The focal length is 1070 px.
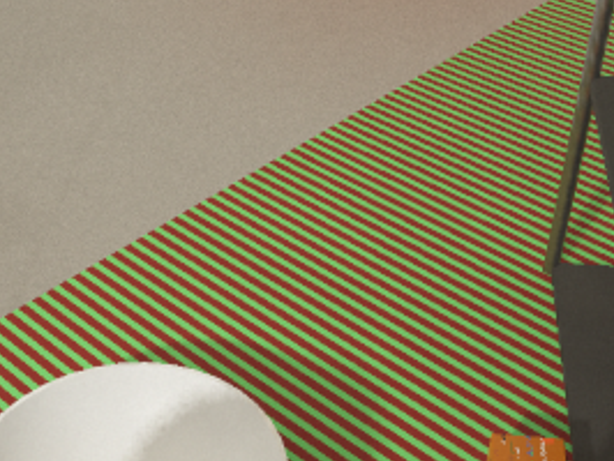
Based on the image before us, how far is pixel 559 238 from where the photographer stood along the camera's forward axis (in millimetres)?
787

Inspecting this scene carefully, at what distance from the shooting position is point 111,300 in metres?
0.780

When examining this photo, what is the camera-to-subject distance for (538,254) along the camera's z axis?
0.827 metres

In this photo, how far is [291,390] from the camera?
0.707 metres

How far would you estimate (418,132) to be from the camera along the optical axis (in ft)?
3.174

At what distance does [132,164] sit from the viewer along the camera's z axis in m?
2.253
